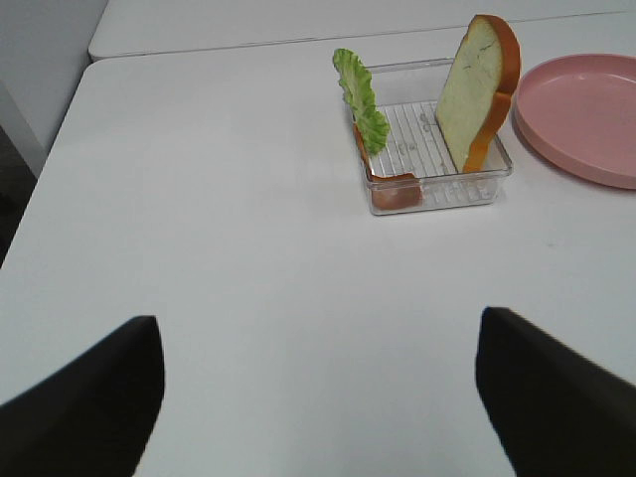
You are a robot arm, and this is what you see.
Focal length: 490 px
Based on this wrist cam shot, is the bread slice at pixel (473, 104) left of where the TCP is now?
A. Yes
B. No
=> B
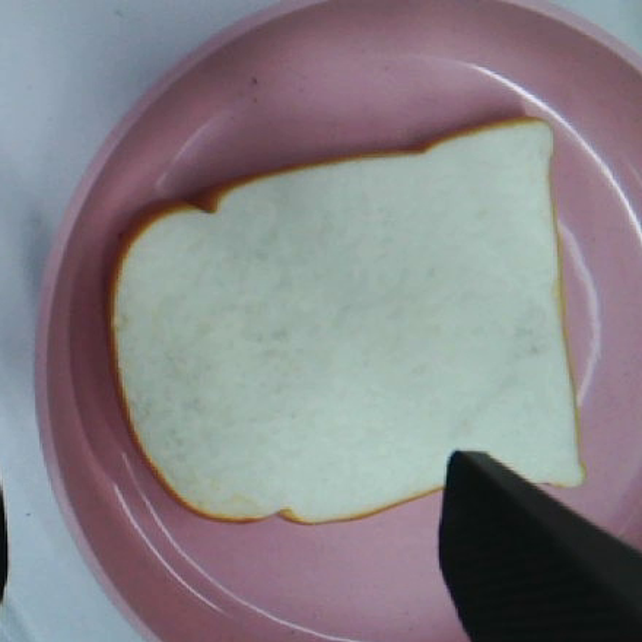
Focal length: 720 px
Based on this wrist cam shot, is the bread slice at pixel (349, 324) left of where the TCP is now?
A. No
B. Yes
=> A
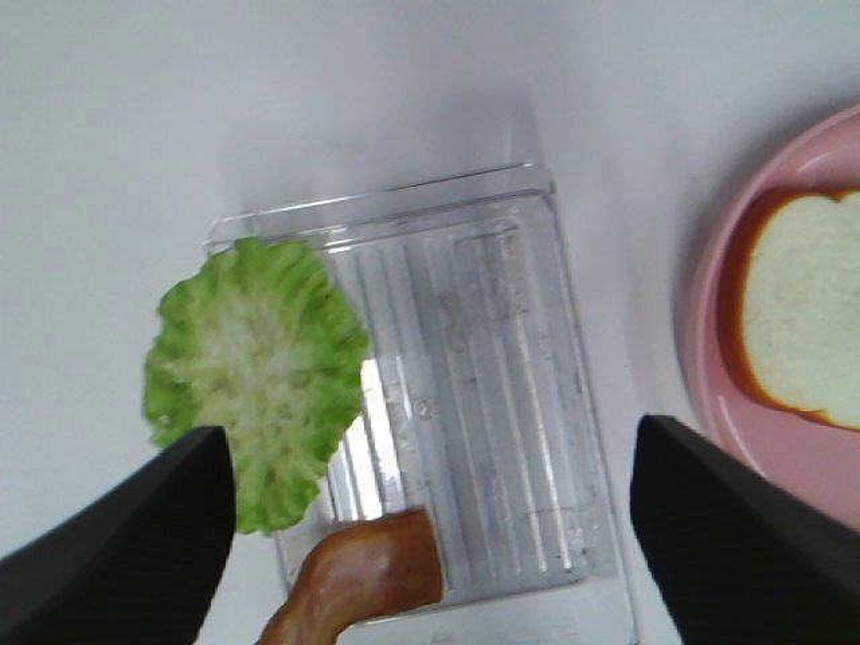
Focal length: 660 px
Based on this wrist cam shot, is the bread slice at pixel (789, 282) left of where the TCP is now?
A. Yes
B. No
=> B
